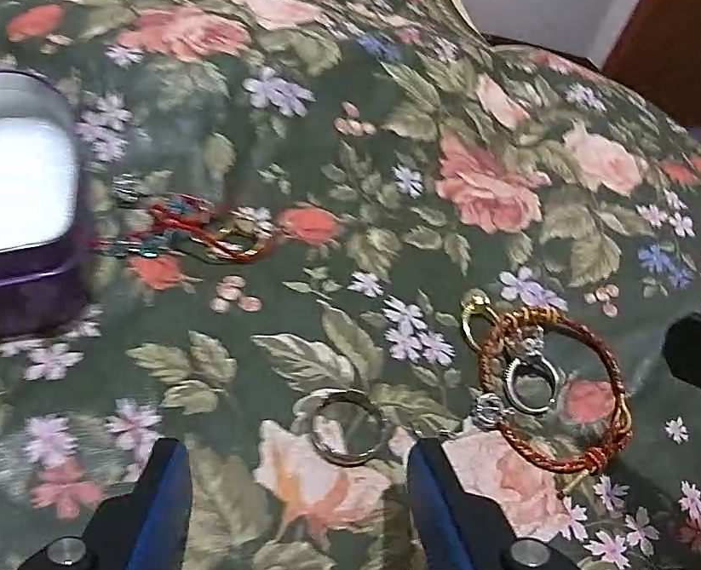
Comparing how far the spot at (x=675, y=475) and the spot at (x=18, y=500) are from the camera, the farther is the spot at (x=675, y=475).
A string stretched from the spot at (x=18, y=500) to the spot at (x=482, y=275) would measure eighteen centimetres.
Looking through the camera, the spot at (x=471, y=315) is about nineteen centimetres away.
